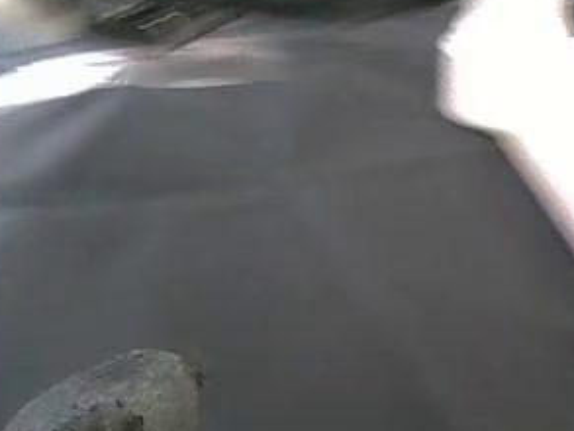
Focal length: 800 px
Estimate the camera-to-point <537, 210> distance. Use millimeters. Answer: Depth: 287 mm.
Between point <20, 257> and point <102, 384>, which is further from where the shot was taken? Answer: It would be point <20, 257>.
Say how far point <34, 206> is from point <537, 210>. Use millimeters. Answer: Around 184 mm, point to point.
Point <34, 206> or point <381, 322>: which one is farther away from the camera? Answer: Point <34, 206>, it's more distant.
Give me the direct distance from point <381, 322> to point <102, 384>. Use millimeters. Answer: ~182 mm
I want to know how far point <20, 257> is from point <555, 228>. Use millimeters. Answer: Looks like 189 mm.
